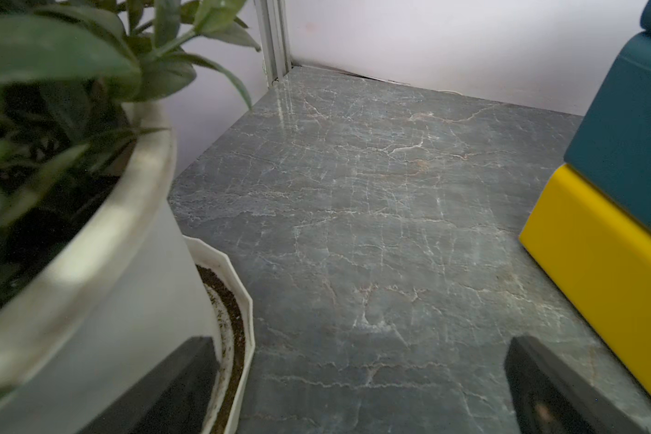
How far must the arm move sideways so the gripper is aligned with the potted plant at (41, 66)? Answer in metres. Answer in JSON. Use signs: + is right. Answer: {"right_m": -0.044}
